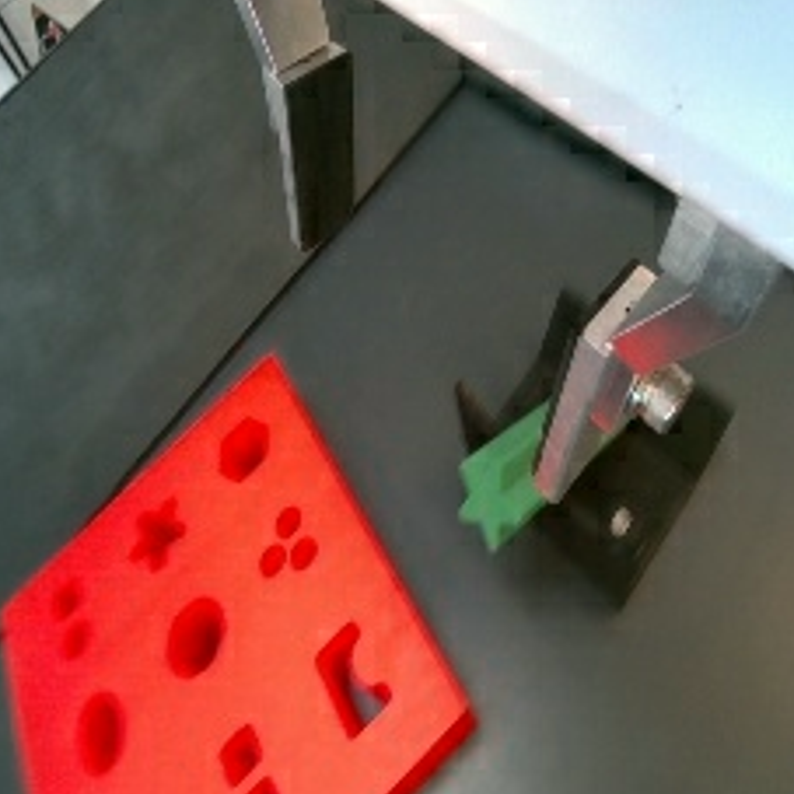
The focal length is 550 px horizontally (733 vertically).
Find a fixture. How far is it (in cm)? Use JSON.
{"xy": [645, 519], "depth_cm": 33.2}
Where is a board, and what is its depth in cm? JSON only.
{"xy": [215, 669], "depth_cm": 31.8}
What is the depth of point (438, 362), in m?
0.418
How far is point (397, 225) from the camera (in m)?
0.480
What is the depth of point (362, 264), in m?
0.473
